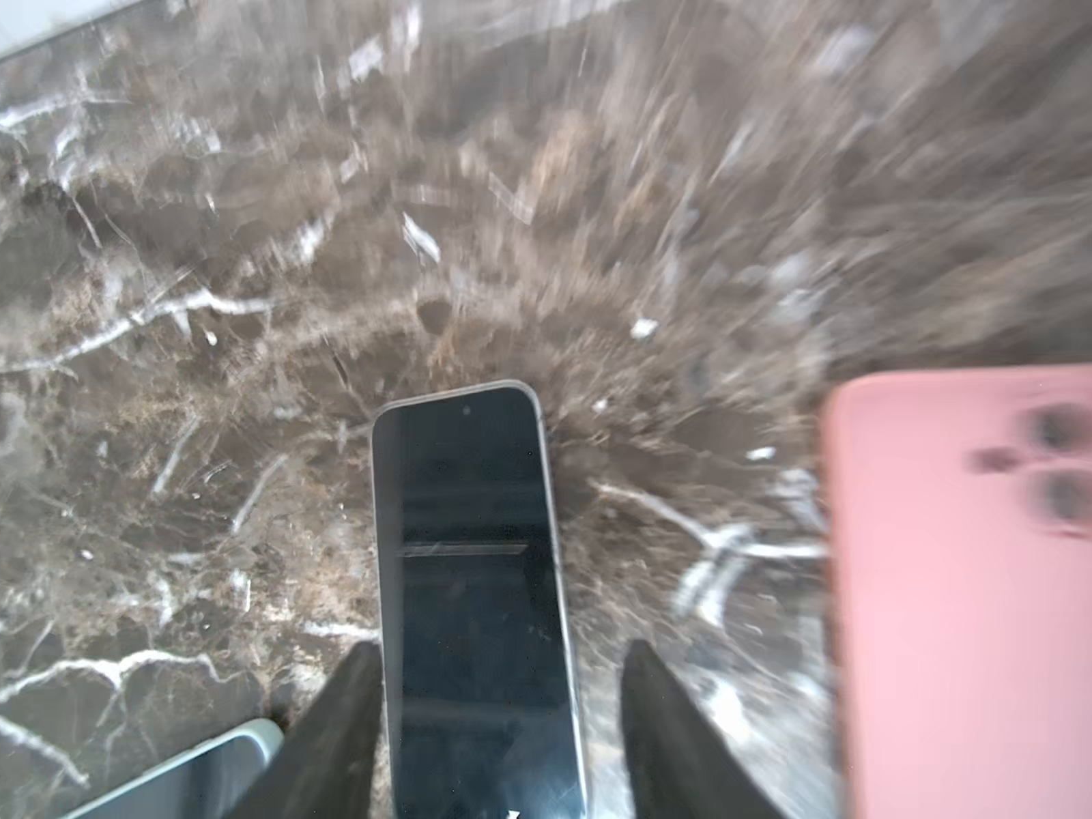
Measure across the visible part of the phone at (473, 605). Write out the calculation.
Physical size: about 7.0 cm
Edges: (381, 614), (563, 597)
Size in the image = sqrt((563 - 381)^2 + (614 - 597)^2) = 183 px
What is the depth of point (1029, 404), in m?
0.138
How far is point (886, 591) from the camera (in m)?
0.138
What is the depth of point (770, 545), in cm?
15.0
